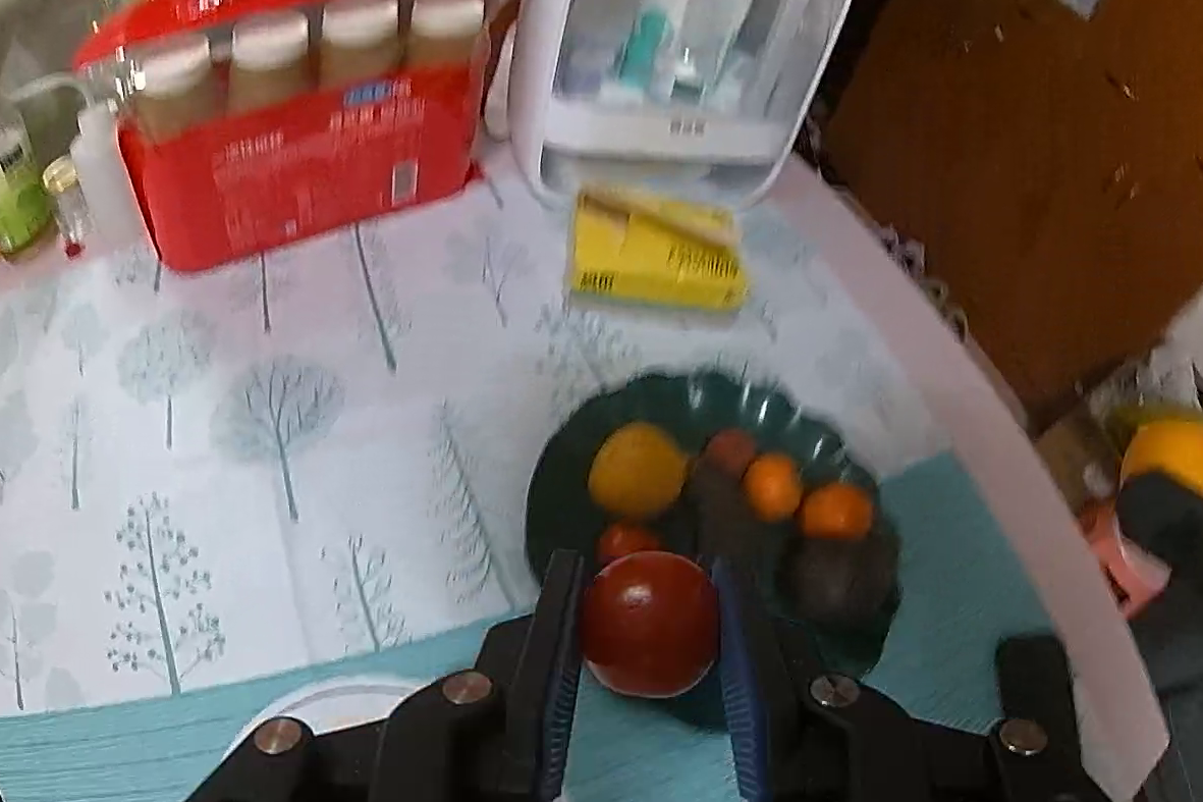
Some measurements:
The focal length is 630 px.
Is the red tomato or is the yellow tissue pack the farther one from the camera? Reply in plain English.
The yellow tissue pack is further away.

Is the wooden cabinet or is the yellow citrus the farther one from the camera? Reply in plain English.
The wooden cabinet is further away.

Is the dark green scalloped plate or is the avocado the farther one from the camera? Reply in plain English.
The dark green scalloped plate is further away.

